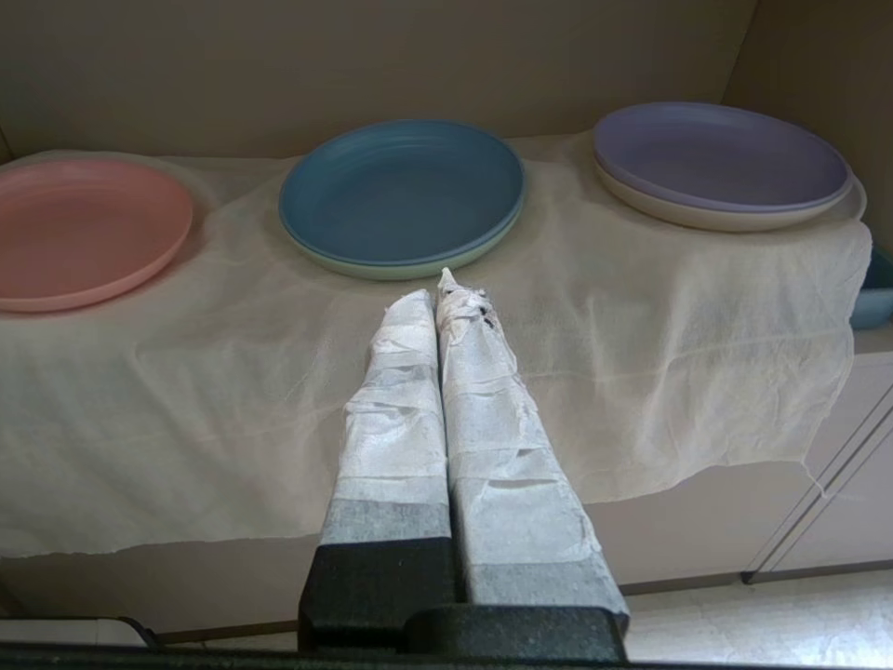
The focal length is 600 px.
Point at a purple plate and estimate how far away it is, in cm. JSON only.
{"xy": [712, 156], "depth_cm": 52.5}
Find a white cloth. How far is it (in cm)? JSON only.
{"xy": [120, 424], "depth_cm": 42.9}
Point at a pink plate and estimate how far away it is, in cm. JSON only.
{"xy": [59, 231], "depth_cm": 49.1}
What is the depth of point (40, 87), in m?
0.59
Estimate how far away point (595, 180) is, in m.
0.50
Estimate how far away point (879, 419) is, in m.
0.53
